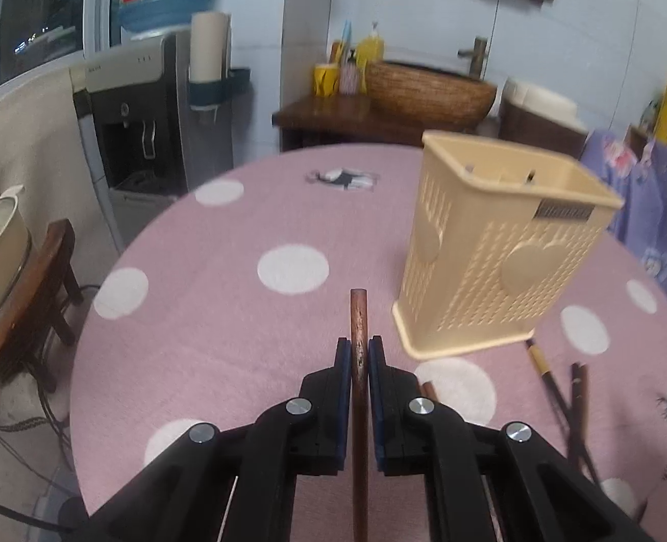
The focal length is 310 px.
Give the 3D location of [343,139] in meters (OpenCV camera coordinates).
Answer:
(0.021, -0.341, 0.765)

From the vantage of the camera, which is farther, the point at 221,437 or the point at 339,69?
the point at 339,69

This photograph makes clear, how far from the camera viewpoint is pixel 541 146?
0.580 metres

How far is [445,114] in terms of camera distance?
2.187 ft

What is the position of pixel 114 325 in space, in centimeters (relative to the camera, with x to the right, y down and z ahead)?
(-20.6, 5.1, 23.6)

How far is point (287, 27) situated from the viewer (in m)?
0.644

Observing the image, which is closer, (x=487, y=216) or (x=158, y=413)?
(x=487, y=216)

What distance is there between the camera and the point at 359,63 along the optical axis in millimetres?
879

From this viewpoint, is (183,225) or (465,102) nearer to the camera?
(183,225)

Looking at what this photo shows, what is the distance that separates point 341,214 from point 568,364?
0.996ft

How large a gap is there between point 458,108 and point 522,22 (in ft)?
1.926

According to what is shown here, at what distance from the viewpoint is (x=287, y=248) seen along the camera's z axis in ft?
1.068

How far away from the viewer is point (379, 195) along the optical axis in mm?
420

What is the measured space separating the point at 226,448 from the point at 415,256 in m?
0.180

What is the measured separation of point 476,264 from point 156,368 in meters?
0.242

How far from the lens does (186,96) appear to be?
58.8 cm

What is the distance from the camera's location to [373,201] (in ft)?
1.331

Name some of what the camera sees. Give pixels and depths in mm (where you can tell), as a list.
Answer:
- cream perforated utensil holder [492, 249]: 158 mm
- round table [236, 331]: 246 mm
- thin brown chopstick [359, 322]
